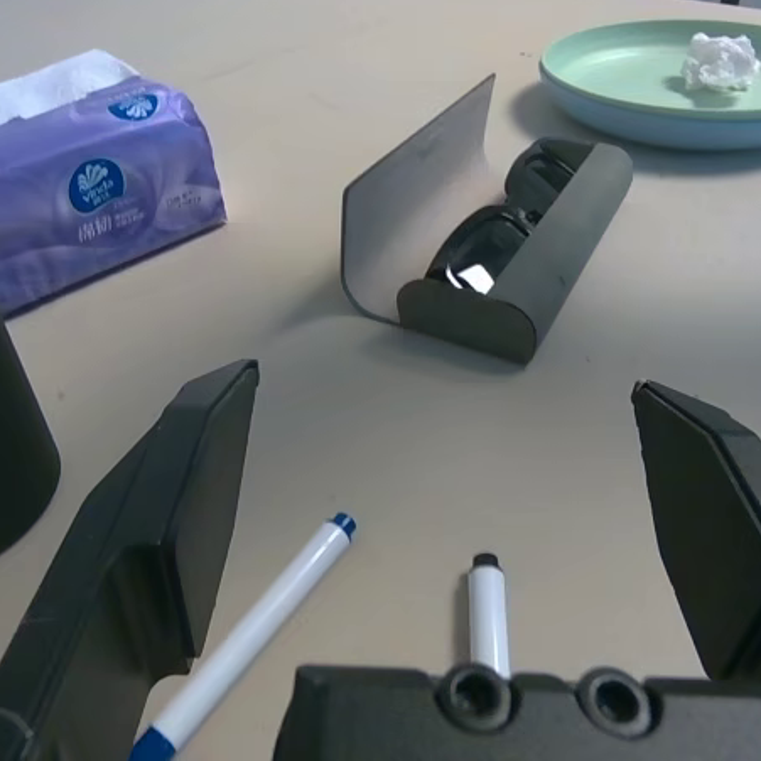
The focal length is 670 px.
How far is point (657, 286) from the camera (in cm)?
29.8
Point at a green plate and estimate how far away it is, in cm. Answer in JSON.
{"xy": [702, 86], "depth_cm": 45.1}
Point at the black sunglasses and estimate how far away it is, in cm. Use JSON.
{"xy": [500, 243], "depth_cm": 27.6}
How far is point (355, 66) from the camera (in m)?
0.536
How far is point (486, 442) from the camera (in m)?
0.231
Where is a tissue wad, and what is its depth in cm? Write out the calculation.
Location: (723, 61)
Opposite edges: (719, 92), (723, 36)
Size in pixels = sqrt((723 - 719)^2 + (92 - 36)^2) = 56 px
Real size ≈ 3.5 cm
Distance from the camera = focal length * real size / size in pixels = 670 * 3.5 / 56 = 41.9 cm
